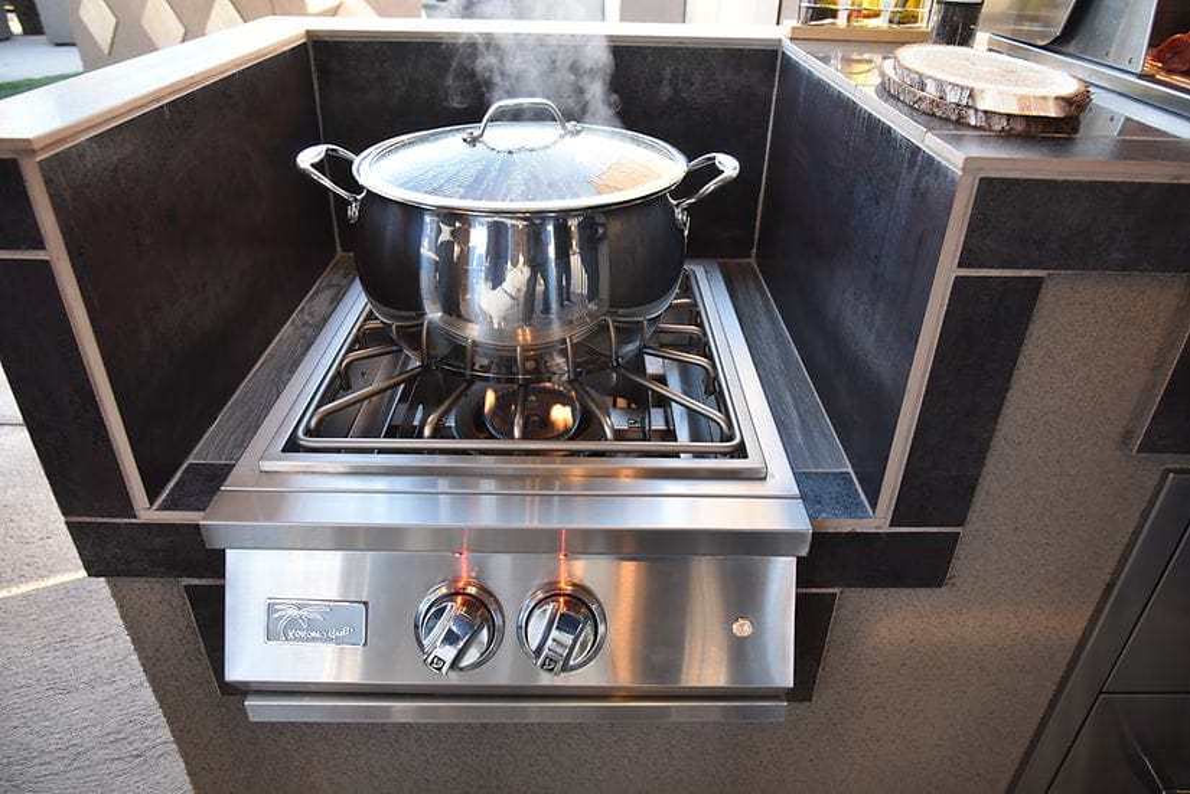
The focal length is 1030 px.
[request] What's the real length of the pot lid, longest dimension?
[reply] Approximately 28.4 centimetres.
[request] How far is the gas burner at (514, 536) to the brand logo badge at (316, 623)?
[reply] Roughly 18.0 centimetres in a straight line.
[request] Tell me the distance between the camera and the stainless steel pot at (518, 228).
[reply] The stainless steel pot at (518, 228) sits about 80.1 centimetres away.
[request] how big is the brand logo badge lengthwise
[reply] close to 8.2 centimetres
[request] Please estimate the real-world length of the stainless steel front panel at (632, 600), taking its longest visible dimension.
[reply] Somewhere around 45.6 centimetres.
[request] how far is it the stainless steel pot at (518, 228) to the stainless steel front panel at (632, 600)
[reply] Approximately 31.0 centimetres.
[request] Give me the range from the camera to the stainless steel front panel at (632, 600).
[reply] Its depth is about 83.4 centimetres.
